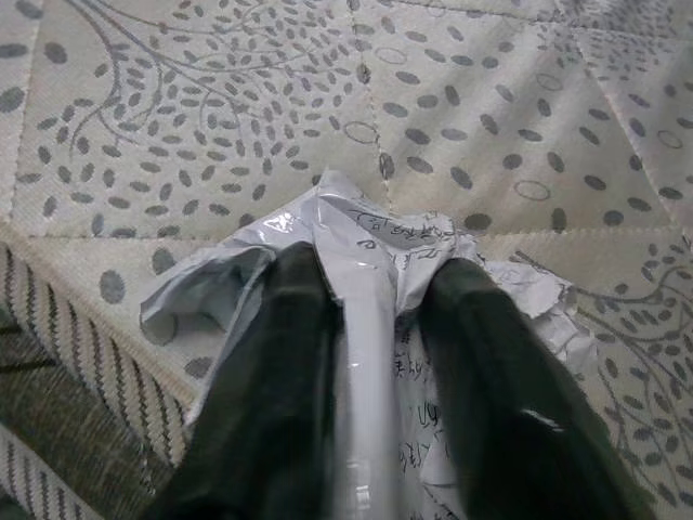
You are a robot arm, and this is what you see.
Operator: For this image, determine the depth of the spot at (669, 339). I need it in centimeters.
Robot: The depth is 11.2 cm.
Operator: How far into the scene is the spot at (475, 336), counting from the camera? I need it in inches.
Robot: Its depth is about 2.7 in.
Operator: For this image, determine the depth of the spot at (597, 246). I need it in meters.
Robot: 0.120 m or so.
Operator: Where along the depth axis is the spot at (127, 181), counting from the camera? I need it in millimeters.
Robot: It's roughly 103 mm from the lens.
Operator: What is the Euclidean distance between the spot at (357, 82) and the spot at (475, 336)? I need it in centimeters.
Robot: Somewhere around 8.9 cm.
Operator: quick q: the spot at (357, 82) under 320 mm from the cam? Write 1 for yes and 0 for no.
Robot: 1
